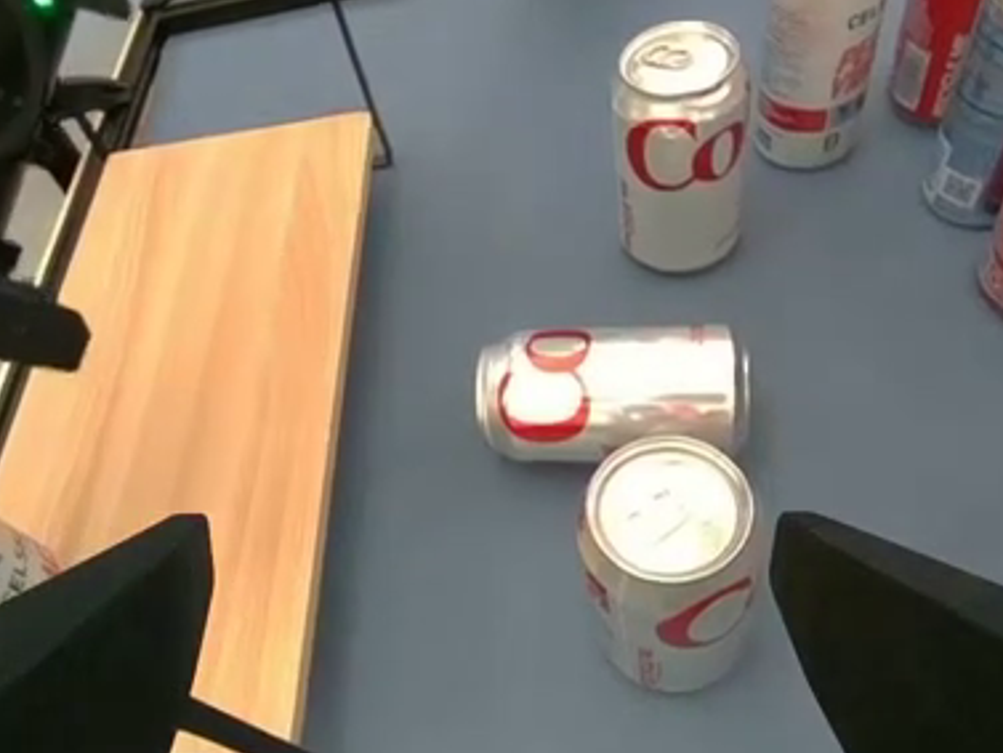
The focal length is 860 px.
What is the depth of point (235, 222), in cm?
54.6
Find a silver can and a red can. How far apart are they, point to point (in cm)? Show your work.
Silver can: pixel (679, 86), depth: about 40.7 cm
Red can: pixel (927, 83), depth: about 49.0 cm
Gap across the image: about 17.2 cm
Depth gap = 49.0 - 40.7 = 8.3 cm
Distance = sqrt(gap across the image^2 + depth gap^2) = sqrt(17.2^2 + 8.3^2) = 19.1 cm
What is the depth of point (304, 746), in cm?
39.1
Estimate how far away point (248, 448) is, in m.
0.44
